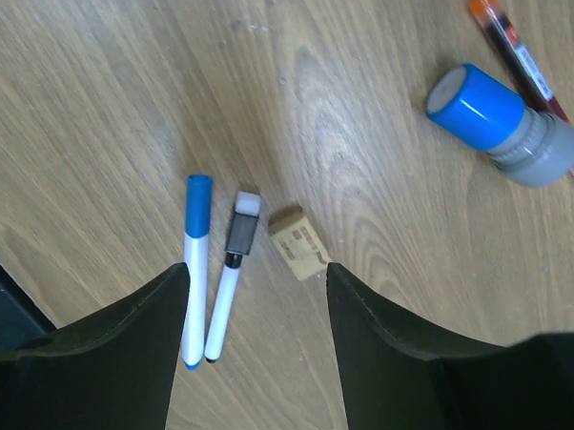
To separate the blue-capped marker seen at (197, 182) from the tan block seen at (295, 238) by inserting the gripper between them, on which side of the blue-capped marker seen at (197, 182) does it enter in the image, right or left?
Answer: right
If the left half of the photo were blacked out, could you still see the blue-capped marker seen at (197, 182)?
Answer: no
